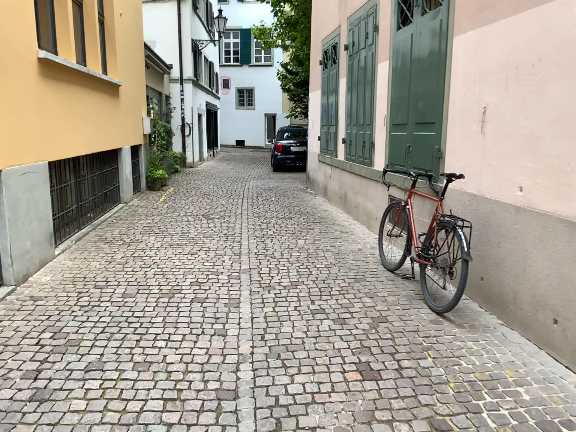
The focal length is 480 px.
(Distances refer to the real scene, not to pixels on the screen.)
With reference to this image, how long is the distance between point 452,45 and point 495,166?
129cm

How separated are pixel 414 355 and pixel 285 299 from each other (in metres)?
1.33

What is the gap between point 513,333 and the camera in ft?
11.0

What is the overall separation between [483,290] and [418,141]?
1.77 metres

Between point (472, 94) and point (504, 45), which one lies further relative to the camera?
point (472, 94)

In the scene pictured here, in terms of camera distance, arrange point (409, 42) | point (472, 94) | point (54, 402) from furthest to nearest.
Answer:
1. point (409, 42)
2. point (472, 94)
3. point (54, 402)

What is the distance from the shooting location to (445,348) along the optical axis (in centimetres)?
313

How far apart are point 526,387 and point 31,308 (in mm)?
3484

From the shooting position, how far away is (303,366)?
9.68 feet

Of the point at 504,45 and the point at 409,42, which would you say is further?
the point at 409,42

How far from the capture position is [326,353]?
3.12 m

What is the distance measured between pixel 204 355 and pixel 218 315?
2.18ft

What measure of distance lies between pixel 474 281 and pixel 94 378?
2894 mm

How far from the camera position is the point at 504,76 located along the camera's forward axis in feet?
11.3

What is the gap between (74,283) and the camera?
14.2 ft

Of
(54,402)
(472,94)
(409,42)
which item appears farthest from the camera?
(409,42)

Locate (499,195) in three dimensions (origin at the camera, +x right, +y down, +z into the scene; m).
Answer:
(1.59, -0.15, 3.51)

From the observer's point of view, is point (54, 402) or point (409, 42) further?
point (409, 42)

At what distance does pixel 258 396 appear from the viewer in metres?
2.64

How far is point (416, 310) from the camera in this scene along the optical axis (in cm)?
379

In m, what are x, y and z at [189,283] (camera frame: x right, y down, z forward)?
(-0.87, 0.62, 4.42)

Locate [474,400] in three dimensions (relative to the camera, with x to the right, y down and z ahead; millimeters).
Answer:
(1021, 982, 2549)

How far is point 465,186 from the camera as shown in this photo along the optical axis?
13.2 feet
